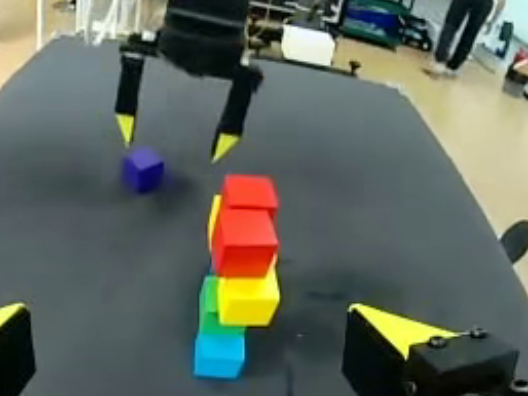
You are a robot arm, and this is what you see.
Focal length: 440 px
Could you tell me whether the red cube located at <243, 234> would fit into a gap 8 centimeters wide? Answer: Yep
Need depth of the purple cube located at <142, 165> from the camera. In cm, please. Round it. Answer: ~43 centimeters
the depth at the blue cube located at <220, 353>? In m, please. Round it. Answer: ~0.27 meters
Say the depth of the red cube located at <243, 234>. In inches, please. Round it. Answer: ~9 inches
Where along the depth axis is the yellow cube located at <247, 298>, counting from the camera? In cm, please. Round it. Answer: ~24 centimeters
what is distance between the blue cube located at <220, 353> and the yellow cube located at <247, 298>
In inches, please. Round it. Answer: ~2 inches
